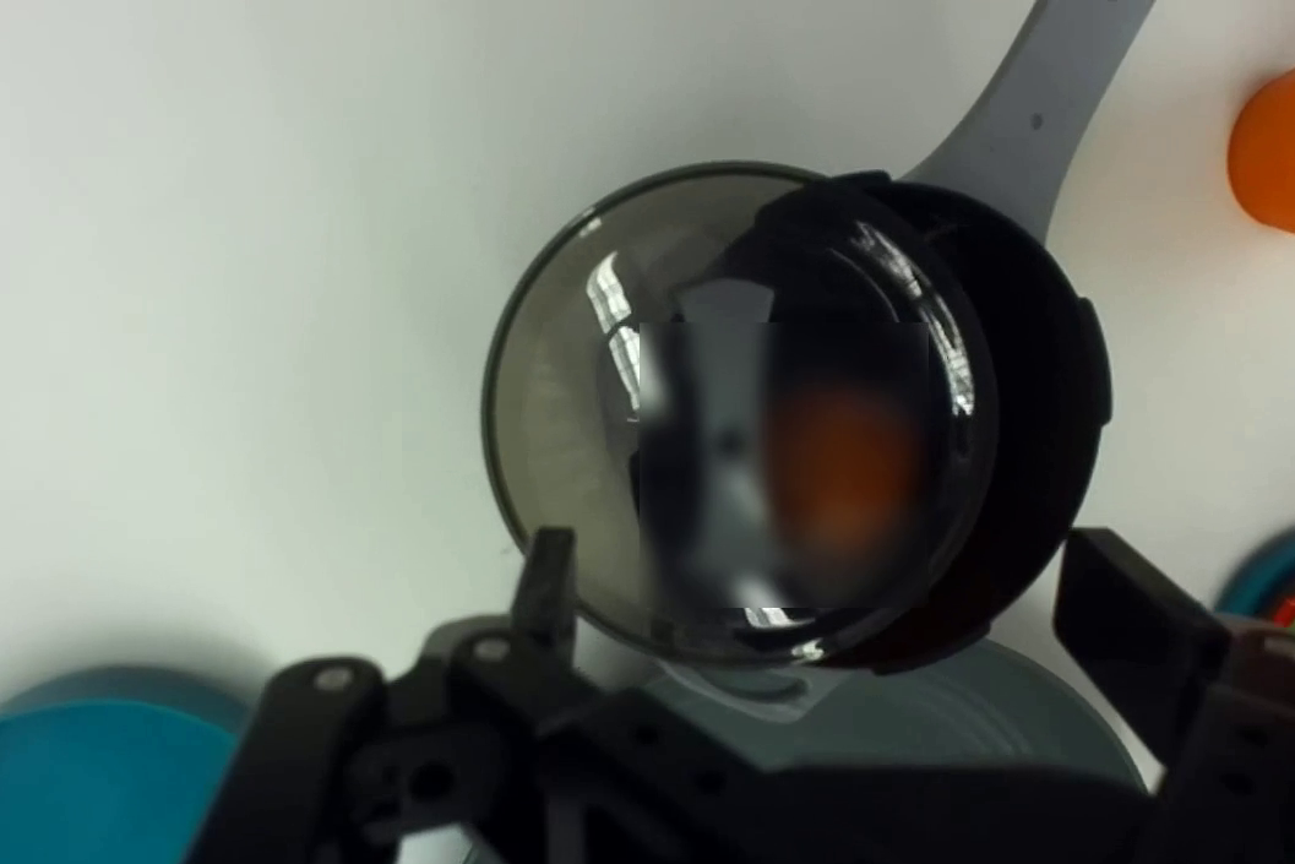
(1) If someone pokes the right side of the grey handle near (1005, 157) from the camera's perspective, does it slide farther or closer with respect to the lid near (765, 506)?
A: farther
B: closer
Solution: B
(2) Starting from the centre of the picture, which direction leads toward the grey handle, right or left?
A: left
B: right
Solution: B
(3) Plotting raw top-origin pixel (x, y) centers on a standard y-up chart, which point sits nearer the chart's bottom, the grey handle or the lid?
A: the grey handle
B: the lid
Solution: A
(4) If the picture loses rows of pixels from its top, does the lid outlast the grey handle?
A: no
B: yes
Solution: B
